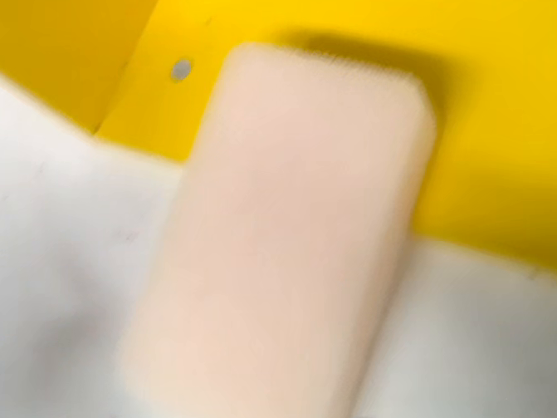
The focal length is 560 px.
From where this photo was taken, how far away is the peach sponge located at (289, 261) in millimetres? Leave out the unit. 168
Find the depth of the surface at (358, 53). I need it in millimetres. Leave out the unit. 203
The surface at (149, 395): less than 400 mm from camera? yes
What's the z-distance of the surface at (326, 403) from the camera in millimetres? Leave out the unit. 162
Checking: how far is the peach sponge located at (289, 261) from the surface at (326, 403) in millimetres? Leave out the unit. 38
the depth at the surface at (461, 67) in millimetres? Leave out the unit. 184
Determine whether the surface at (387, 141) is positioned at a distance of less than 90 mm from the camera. no
